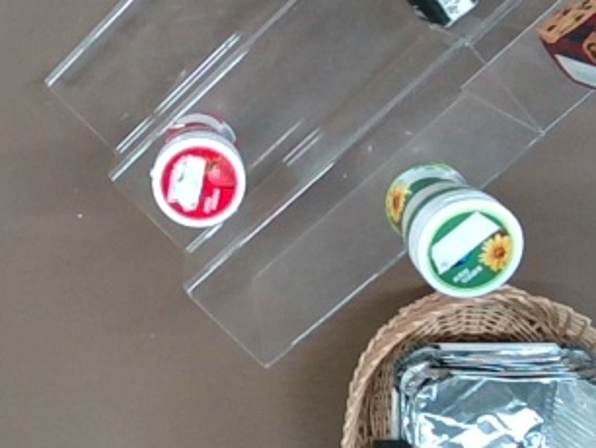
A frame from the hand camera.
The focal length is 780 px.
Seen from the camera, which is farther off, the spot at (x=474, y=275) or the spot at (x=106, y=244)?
The spot at (x=106, y=244).

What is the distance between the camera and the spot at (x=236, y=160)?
40.9 centimetres.

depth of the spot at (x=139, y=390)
65.8 centimetres.

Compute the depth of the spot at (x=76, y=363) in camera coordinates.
64.4 centimetres.

